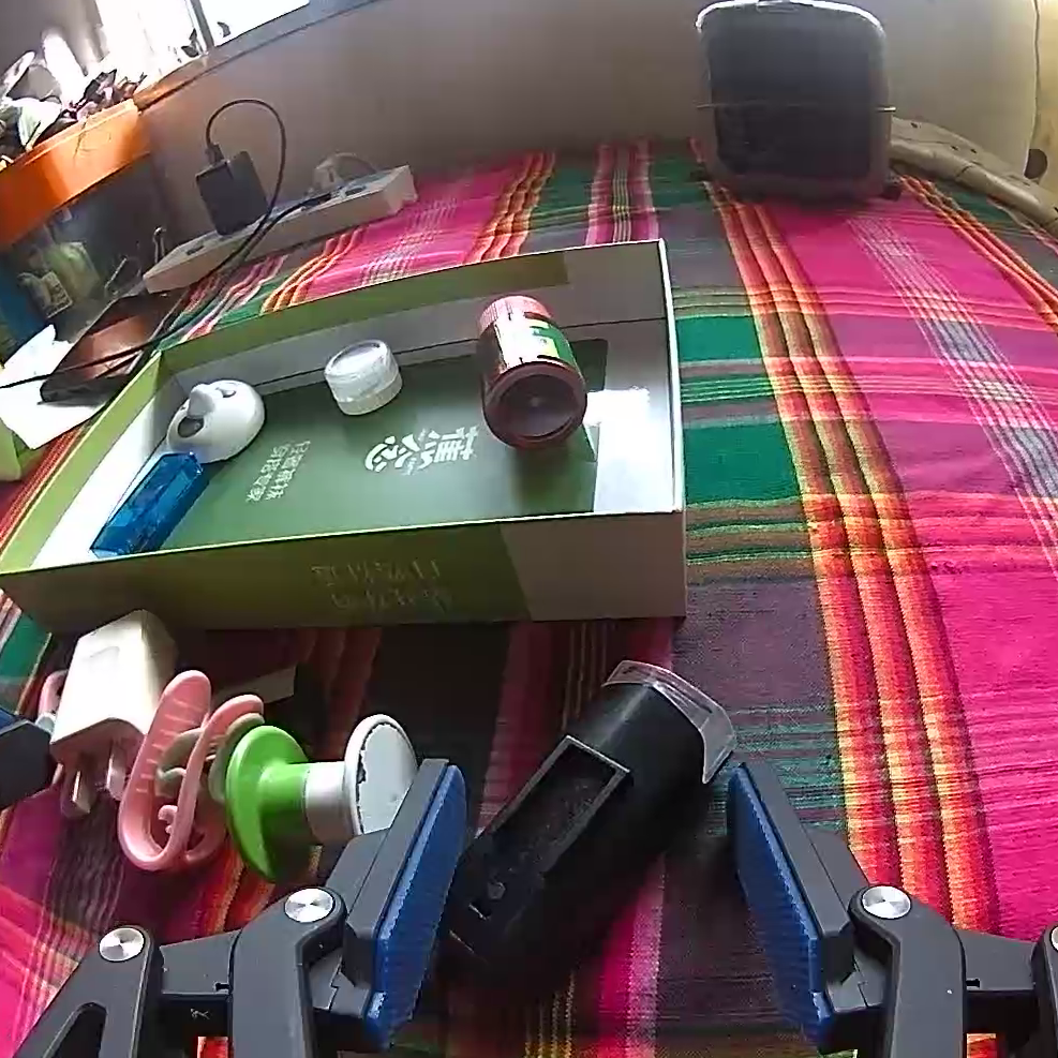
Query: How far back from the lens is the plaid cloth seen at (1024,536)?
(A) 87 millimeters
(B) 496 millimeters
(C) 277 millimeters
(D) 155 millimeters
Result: (D)
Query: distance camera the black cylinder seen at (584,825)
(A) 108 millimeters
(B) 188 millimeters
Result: (A)
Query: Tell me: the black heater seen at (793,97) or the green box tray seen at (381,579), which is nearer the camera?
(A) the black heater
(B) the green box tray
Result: (B)
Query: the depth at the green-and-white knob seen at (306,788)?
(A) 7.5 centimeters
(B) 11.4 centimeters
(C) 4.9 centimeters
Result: (B)
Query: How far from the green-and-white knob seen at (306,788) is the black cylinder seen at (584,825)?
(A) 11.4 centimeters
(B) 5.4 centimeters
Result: (B)
